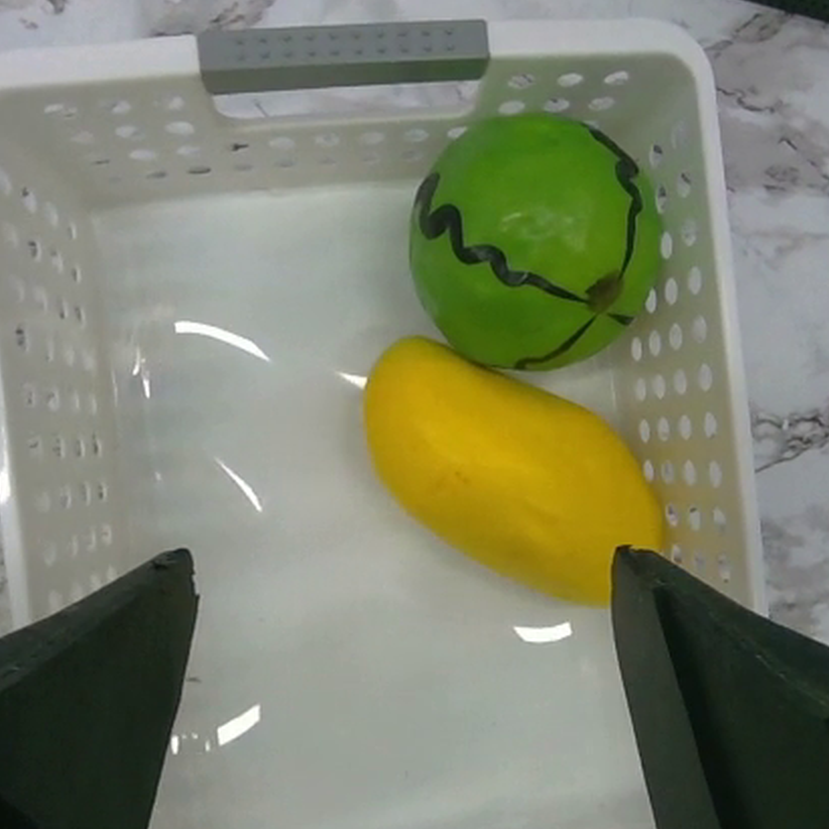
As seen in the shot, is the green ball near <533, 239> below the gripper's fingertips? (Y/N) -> N
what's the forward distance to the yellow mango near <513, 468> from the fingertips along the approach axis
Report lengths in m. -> 0.080 m
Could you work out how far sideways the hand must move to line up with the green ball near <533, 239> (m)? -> 0.033 m to the right
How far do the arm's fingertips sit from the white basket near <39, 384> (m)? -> 0.143 m
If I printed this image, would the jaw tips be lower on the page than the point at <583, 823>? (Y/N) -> N
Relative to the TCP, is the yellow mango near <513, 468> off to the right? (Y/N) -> Y
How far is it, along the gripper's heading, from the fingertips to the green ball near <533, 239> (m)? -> 0.112 m
